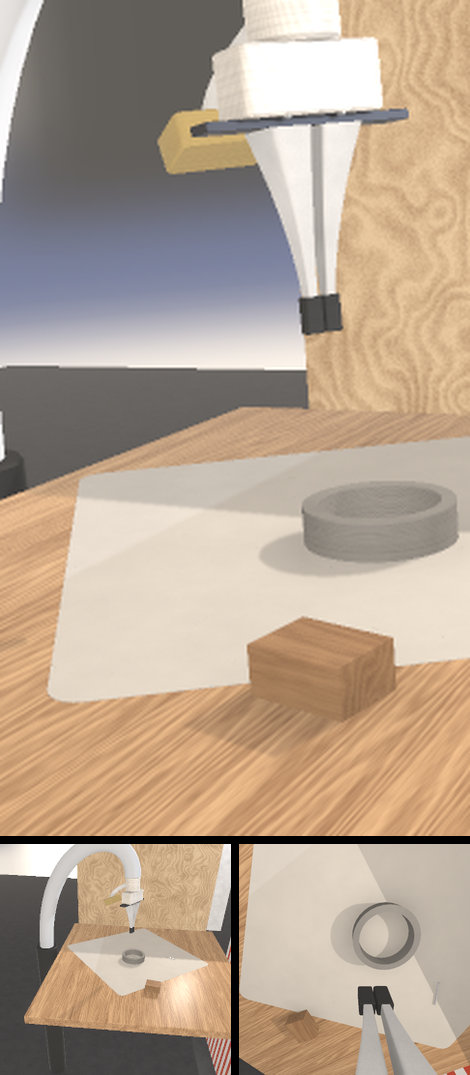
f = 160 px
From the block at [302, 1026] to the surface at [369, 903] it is 237 mm.
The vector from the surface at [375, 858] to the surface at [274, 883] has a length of 133 mm.
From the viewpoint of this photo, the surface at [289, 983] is 277 mm away.
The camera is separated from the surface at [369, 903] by 224 mm.
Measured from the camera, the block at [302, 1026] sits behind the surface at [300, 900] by 68 mm.
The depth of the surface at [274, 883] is 210 mm.
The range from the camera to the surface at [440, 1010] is 313 mm.
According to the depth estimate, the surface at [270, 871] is 204 mm from the camera.
